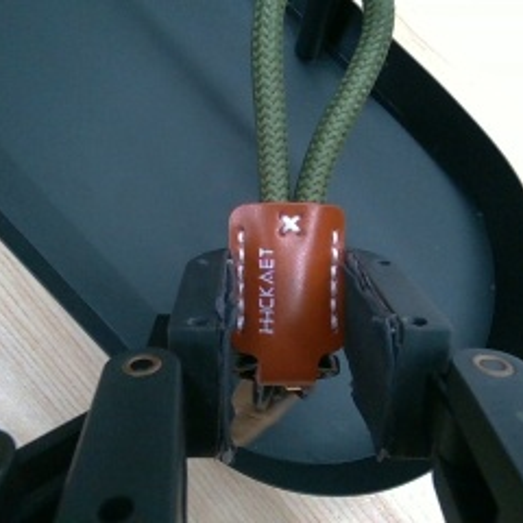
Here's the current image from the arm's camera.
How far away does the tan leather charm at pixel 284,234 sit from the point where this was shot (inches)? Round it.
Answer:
3 in
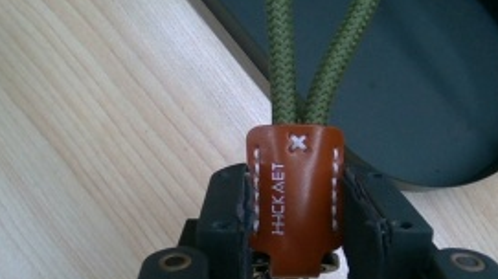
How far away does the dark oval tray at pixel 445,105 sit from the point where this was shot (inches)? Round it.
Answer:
10 in
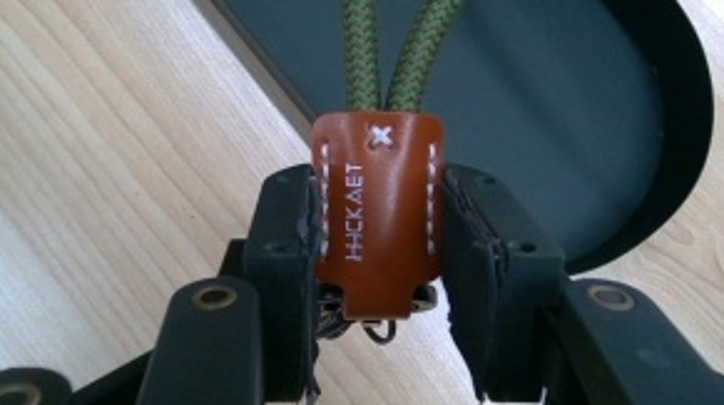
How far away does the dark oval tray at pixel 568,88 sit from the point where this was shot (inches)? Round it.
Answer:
10 in
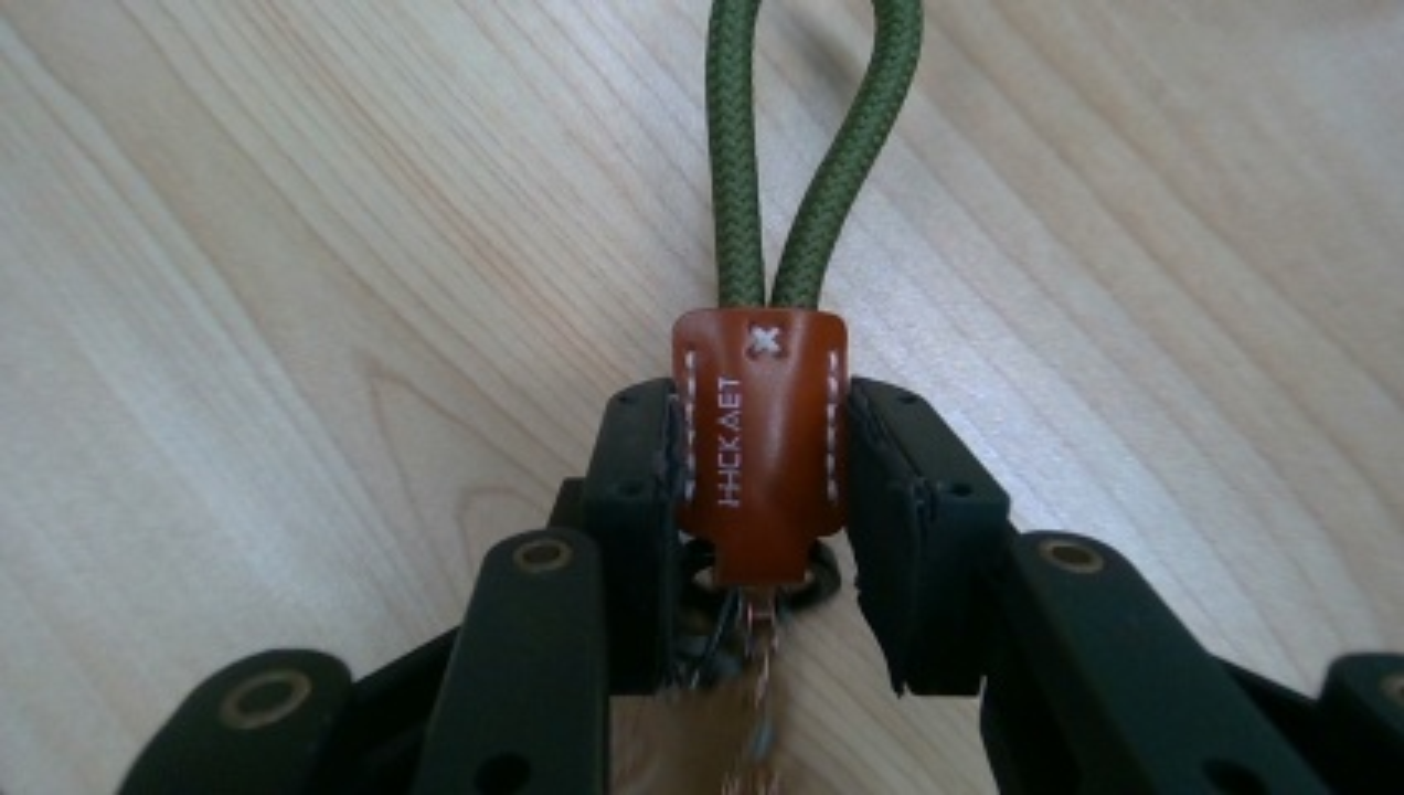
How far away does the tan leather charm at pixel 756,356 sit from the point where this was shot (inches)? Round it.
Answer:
3 in
